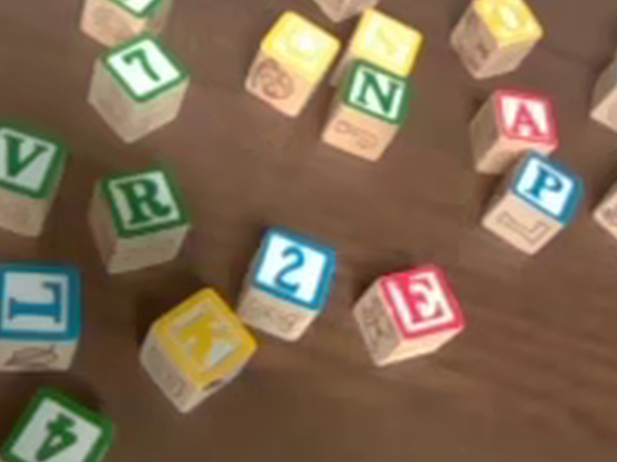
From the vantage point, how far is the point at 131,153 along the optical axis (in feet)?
1.443

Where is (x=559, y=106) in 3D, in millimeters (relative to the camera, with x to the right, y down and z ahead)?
(132, -66, 535)

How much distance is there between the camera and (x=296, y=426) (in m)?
0.402

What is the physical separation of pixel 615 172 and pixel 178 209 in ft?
0.808

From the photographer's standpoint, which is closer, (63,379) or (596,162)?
(63,379)

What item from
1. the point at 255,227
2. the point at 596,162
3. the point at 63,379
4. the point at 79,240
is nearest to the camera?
the point at 63,379

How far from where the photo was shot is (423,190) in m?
0.479

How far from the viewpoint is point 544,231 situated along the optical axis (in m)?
0.464

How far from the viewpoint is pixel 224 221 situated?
43.7cm

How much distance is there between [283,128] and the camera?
0.472 metres

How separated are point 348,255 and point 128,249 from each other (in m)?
0.104

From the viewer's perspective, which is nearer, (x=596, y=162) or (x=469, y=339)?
(x=469, y=339)

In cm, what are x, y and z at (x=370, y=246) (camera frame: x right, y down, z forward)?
(2.7, 0.7, 45.5)

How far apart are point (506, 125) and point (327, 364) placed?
145mm

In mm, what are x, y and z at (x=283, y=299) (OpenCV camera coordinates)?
(-10, 26, 393)

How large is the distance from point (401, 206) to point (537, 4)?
0.572 ft

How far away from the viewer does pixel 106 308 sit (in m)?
0.401

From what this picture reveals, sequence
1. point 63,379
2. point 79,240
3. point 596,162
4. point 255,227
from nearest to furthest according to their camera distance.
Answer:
1. point 63,379
2. point 79,240
3. point 255,227
4. point 596,162

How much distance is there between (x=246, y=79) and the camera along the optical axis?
47.8cm

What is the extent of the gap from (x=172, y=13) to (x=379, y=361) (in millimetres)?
195

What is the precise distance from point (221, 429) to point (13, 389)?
8.1 cm

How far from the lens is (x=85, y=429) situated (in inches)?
13.58
